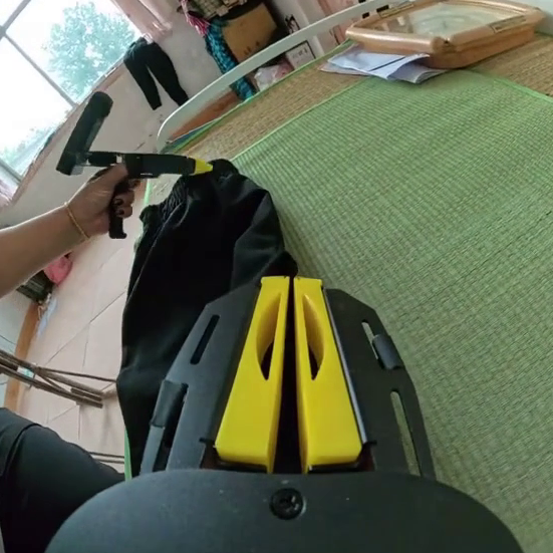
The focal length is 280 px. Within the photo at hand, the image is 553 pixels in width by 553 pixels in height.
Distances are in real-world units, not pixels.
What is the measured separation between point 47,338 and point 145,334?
3.759 m

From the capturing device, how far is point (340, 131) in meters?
0.562

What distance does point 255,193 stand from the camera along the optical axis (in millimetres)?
473

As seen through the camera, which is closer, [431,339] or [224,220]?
[431,339]

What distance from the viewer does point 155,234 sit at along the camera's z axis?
57.8 cm

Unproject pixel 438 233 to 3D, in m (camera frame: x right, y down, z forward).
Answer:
(0.212, -0.059, 0.333)

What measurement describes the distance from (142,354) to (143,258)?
219 millimetres

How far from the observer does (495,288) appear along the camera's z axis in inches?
10.32

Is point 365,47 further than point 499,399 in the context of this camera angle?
Yes

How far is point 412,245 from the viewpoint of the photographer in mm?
344

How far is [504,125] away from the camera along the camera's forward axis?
1.163 ft

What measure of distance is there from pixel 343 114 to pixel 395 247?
0.419m

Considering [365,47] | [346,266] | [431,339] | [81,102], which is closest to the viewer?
[431,339]

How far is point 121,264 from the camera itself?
103.76 inches

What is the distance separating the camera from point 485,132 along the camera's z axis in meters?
0.369

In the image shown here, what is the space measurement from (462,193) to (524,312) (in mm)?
194

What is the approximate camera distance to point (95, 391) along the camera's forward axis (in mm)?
1631

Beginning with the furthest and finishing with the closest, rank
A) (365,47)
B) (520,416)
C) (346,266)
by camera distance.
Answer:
(365,47) → (346,266) → (520,416)

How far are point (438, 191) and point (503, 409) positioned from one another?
0.306 m

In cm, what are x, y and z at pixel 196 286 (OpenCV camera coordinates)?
(-13.4, 1.6, 45.9)

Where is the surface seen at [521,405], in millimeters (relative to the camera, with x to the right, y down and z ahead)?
(237, 124, 192)

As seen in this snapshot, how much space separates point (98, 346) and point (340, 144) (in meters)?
2.428

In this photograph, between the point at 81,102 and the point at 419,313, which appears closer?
the point at 419,313
